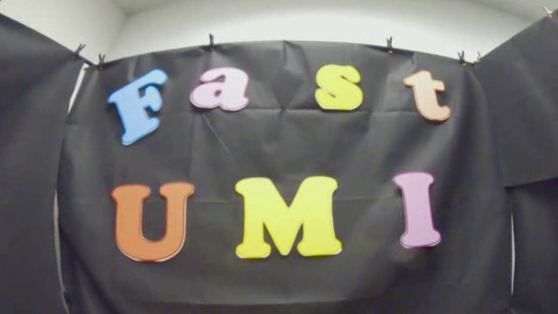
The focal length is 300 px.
Could you figure out which of the spot at x=120, y=127 and the spot at x=44, y=252 is farther away?
spot at x=120, y=127
The spot at x=80, y=230 is how far from the camera (centimetres)? Leave out the unit.
98.5
Can you tell me whether the spot at x=460, y=35 or the spot at x=308, y=128 is closer to the camera?
spot at x=308, y=128
How much distance separates the camera from the spot at x=277, y=84 (centimetres)? Leave out the unit.
124.9
I'd like the distance from the camera to the spot at x=393, y=155. [centimetres] Leave out the unit.
109.0
Any idea how far the spot at x=277, y=84 is from the spot at x=393, y=155 (centimetres)? Leave out the unit.
57.3
Based on this photo, what's the distance between the spot at x=44, y=252 and the spot at x=308, y=128 (centimetres)? Leave out the unit.
120.2
